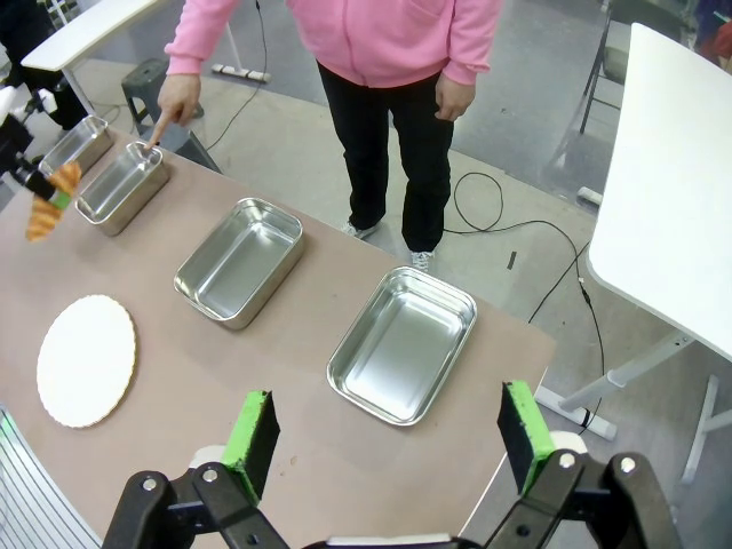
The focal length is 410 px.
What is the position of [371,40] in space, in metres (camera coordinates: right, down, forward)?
(0.008, -0.472, 0.713)

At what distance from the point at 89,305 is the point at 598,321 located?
1.644m

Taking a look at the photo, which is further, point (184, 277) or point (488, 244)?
point (488, 244)

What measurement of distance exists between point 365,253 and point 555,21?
10.697 ft

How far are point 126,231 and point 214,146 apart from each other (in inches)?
64.65

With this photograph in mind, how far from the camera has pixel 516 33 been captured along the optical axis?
2506mm

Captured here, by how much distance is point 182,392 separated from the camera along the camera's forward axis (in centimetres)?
52.9

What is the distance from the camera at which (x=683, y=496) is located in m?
1.074

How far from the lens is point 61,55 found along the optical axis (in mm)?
1119

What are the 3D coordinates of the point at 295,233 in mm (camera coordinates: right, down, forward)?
(-104, -71, 598)

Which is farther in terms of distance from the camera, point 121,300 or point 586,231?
point 586,231

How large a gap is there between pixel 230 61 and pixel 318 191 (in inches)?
58.42

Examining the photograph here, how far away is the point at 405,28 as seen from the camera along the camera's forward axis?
26.53 inches

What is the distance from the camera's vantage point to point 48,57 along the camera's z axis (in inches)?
44.83

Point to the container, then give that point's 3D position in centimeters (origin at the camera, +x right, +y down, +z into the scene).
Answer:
(124,182), at (-49.7, -20.5, 73.0)

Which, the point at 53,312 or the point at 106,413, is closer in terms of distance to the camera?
the point at 106,413

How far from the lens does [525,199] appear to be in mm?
1768

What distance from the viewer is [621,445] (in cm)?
121.7
